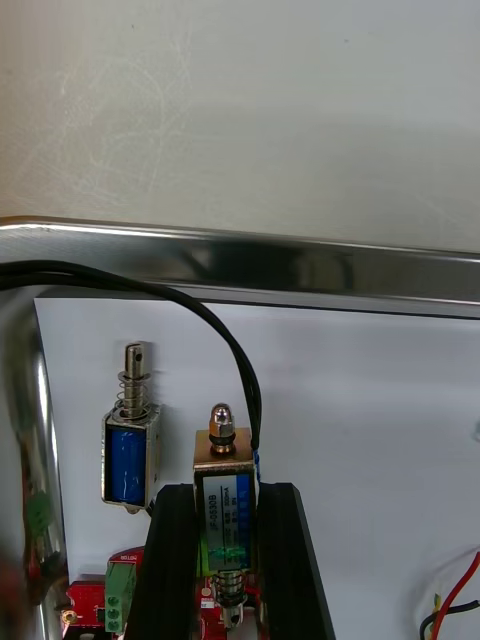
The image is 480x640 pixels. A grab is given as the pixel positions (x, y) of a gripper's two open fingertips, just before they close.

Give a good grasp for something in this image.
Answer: [[73, 412], [196, 416]]

